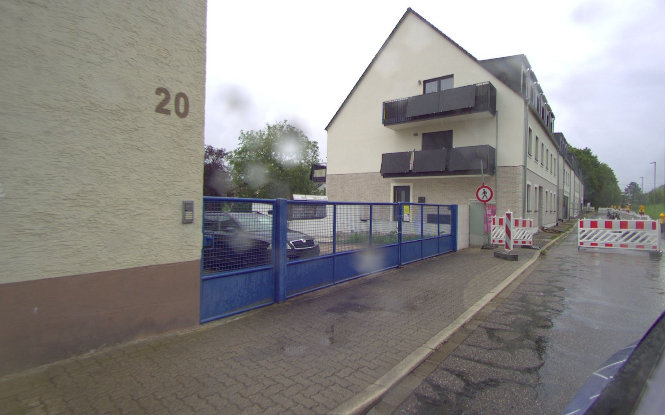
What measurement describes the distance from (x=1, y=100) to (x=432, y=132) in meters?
18.9

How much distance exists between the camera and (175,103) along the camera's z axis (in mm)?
3769

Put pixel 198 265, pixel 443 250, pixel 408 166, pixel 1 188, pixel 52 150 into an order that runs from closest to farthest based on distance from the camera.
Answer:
pixel 1 188, pixel 52 150, pixel 198 265, pixel 443 250, pixel 408 166

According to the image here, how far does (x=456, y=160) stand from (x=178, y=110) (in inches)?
601

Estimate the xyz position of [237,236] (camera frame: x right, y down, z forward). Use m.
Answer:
(-1.19, 0.41, 4.51)

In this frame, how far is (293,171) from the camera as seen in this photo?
4297 centimetres

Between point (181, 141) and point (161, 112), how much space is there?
1.18ft

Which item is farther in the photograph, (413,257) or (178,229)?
(413,257)

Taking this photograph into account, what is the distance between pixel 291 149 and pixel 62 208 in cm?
4322

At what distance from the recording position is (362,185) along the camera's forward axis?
22.1 meters

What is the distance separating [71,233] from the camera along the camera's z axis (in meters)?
3.06

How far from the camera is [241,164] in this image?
150 ft

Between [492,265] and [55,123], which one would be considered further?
[492,265]

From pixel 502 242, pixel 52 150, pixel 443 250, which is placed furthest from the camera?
pixel 502 242

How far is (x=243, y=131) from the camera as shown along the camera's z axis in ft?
156

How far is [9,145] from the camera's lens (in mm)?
2740

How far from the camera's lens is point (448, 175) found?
17.9 meters

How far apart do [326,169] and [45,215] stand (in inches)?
862

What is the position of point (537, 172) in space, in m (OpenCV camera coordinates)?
(11.78, -1.71, 19.33)

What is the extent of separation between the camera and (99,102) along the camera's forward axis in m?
3.20

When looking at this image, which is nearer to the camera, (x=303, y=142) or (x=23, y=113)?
(x=23, y=113)

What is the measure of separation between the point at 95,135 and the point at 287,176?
1603 inches

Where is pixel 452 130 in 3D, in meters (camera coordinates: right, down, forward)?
(6.75, -3.80, 18.59)
